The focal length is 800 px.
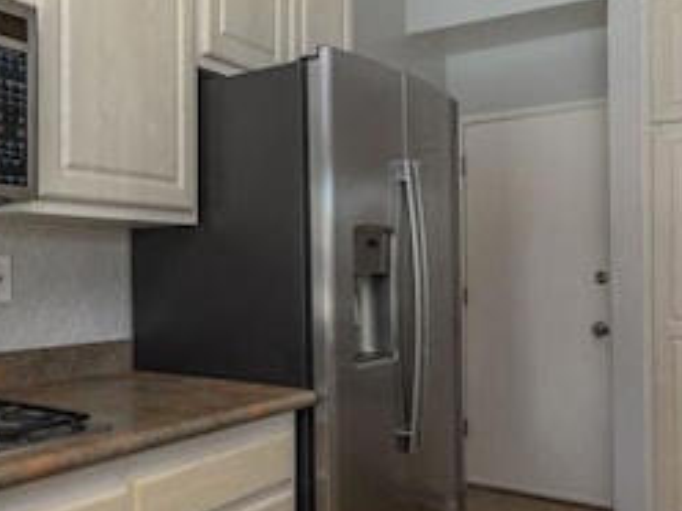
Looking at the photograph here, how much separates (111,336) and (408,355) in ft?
2.80

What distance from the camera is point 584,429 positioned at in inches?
166

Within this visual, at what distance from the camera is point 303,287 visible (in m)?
1.97

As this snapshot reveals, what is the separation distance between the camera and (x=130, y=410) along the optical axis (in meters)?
1.70

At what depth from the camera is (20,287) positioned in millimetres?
2006

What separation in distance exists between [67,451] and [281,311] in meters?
0.79

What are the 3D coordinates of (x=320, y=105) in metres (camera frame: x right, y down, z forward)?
(-0.06, -0.36, 1.97)

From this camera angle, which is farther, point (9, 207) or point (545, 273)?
point (545, 273)

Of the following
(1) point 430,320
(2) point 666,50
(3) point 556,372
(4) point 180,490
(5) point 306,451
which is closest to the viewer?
(4) point 180,490

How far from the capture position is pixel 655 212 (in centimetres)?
358

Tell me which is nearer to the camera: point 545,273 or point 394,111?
point 394,111

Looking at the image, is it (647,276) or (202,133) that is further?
(647,276)

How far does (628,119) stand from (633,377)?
3.59ft

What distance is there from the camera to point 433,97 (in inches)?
98.1

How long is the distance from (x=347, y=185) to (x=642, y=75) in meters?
2.06

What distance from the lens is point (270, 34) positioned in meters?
2.42

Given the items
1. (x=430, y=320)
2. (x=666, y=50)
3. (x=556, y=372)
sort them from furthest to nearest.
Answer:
(x=556, y=372) → (x=666, y=50) → (x=430, y=320)

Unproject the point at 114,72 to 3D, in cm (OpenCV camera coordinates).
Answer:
(-54, -43, 183)

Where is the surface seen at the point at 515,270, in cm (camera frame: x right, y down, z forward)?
(87, 8, 438)

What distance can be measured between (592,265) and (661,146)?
801mm

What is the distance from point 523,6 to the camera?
3.93 m

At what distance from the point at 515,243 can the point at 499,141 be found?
1.77ft

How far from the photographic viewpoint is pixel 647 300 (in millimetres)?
3594
